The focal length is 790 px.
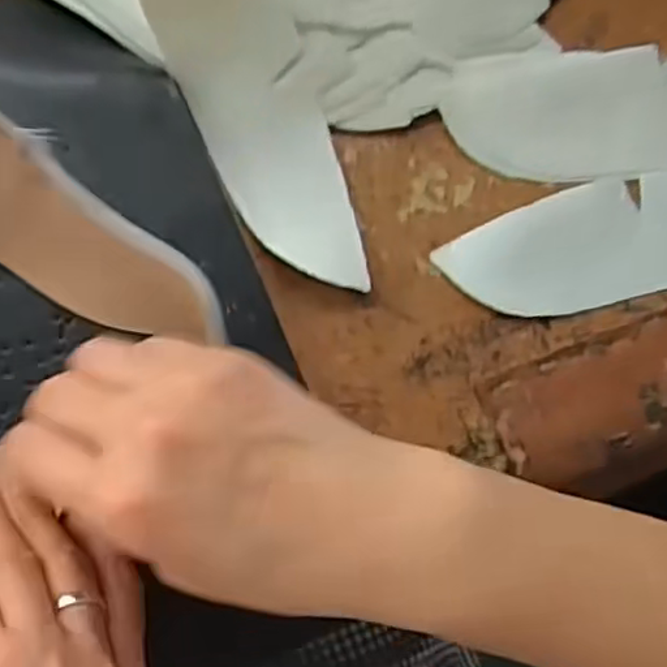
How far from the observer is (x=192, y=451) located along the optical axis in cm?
22.1

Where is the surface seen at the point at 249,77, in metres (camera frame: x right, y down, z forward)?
(-0.040, -0.112, 0.373)

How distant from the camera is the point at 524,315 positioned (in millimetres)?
392

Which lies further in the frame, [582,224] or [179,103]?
[582,224]

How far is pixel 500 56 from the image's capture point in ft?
1.364

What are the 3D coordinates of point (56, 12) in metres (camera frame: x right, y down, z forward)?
(-0.126, -0.143, 0.368)

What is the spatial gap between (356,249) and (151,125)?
105 mm

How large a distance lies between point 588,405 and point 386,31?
0.636 feet

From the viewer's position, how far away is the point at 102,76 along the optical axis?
0.353m

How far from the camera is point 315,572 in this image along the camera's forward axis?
0.223 m

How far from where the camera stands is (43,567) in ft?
0.845

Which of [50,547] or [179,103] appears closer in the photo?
[50,547]

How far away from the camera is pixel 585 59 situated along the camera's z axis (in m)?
0.421

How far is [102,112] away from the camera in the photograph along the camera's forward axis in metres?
0.347

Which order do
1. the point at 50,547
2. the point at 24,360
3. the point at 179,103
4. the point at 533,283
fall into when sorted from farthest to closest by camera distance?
the point at 533,283 > the point at 179,103 > the point at 24,360 > the point at 50,547

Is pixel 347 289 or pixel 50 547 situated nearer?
pixel 50 547

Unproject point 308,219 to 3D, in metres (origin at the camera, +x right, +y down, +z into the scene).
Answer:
(-0.013, -0.050, 0.374)

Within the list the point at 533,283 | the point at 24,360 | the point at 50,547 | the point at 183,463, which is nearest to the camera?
the point at 183,463

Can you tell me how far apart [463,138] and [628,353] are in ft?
0.421

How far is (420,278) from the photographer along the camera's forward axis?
38.6 centimetres

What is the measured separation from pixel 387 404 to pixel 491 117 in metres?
0.147

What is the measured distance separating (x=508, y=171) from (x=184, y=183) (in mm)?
160

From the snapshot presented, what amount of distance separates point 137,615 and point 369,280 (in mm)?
181
